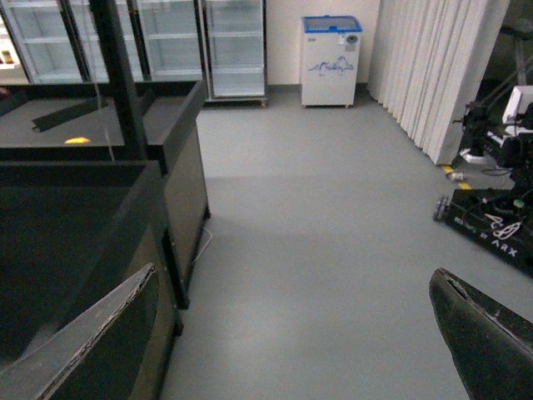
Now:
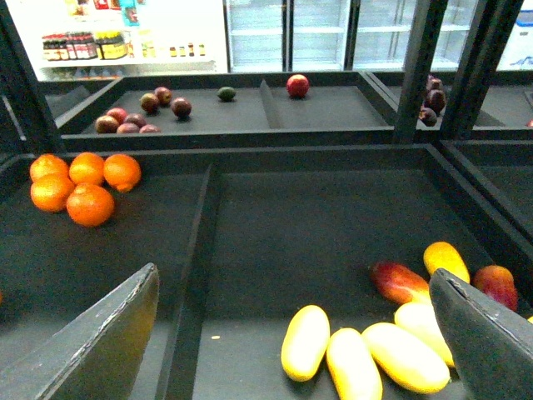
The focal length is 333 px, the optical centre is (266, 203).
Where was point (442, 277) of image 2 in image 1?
on the gripper
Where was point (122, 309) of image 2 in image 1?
on the gripper
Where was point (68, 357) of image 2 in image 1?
on the gripper
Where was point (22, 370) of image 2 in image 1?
on the gripper
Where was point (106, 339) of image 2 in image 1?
on the gripper
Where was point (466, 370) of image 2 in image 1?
on the gripper
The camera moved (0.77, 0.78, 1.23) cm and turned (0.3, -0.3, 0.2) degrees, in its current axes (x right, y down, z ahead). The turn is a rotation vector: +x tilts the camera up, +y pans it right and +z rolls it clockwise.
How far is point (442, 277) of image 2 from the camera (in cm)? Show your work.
In image 1: it moves with the camera, so can't triangulate
Depth by eye ~ 9.6 cm
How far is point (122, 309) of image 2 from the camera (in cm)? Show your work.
In image 1: it moves with the camera, so can't triangulate
Depth by eye ~ 7.8 cm
